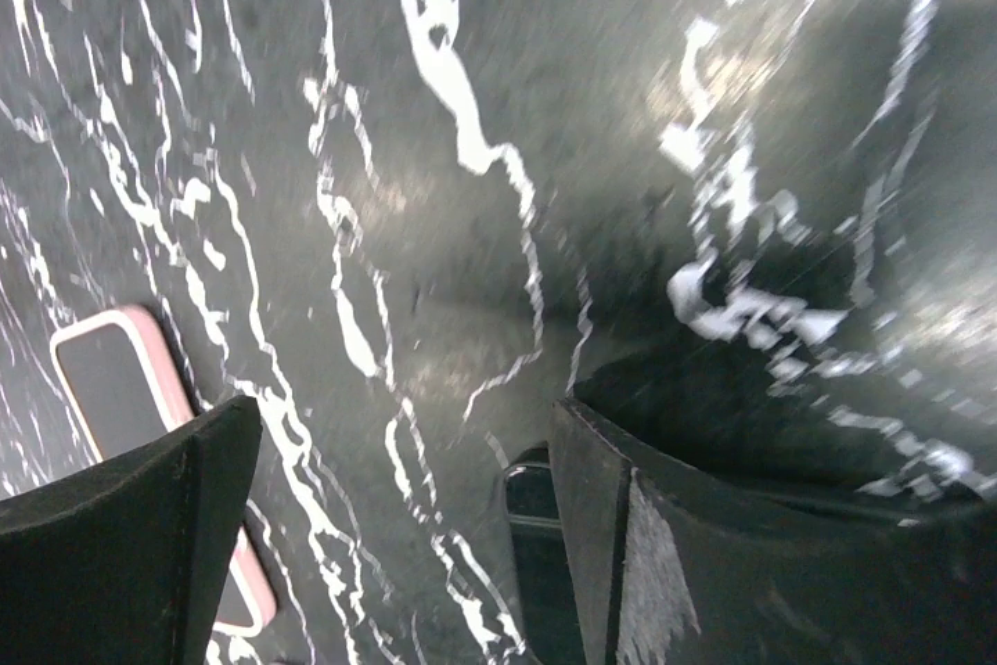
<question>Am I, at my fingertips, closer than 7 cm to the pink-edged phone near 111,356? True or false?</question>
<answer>False</answer>
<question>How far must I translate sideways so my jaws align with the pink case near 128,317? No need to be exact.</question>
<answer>11 cm to the left</answer>
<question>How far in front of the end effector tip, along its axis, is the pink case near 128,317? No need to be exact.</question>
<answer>7 cm</answer>
